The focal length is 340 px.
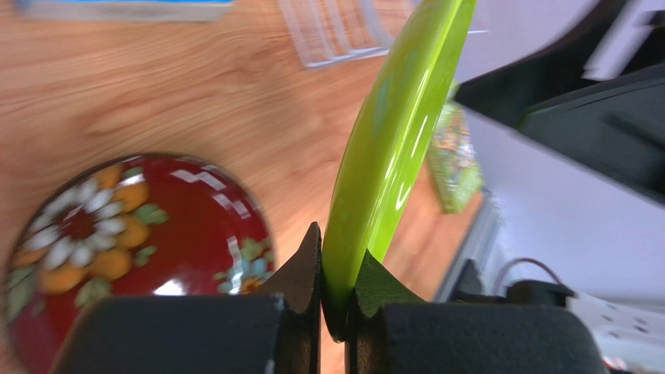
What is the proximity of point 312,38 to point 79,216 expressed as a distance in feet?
0.946

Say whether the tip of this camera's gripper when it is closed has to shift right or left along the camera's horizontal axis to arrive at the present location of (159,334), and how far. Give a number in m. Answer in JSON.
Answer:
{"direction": "left", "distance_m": 0.016}

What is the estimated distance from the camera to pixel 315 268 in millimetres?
94

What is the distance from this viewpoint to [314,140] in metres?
0.354

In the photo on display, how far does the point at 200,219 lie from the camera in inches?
9.49

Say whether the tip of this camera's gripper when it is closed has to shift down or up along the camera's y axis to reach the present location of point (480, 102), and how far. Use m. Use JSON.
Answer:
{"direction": "up", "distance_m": 0.074}

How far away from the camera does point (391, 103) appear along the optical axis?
8.3 centimetres

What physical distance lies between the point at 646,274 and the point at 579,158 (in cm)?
71.8

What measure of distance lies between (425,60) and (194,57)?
0.788 feet

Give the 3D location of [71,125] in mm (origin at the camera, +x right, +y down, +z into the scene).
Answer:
(-161, -39, 202)

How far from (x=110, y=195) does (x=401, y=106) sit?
195 millimetres

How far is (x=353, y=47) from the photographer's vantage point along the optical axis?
1.415 feet

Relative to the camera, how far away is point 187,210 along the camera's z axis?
0.775ft

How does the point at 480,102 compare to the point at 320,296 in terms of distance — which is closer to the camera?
the point at 320,296

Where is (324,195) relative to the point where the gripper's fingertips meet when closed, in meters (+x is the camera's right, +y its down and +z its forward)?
(-0.012, -0.013, 0.203)

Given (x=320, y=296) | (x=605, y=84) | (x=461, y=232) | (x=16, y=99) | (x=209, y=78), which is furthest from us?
(x=461, y=232)

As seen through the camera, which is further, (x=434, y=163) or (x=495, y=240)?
(x=495, y=240)

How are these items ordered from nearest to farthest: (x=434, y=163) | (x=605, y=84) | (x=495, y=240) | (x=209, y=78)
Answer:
1. (x=605, y=84)
2. (x=209, y=78)
3. (x=434, y=163)
4. (x=495, y=240)

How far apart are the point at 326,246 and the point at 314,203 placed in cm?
25.2

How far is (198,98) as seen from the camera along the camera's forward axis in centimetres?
26.6

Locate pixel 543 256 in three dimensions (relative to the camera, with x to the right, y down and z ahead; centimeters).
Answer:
(45.3, 14.5, 73.4)

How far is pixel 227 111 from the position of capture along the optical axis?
283 mm

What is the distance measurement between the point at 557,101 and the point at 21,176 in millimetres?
270

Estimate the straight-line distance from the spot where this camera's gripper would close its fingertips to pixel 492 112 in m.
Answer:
0.136

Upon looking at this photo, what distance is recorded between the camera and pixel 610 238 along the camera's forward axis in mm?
646

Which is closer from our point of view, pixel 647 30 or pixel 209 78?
pixel 647 30

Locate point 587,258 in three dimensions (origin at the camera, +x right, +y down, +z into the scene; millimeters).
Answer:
(515, 141, 687)
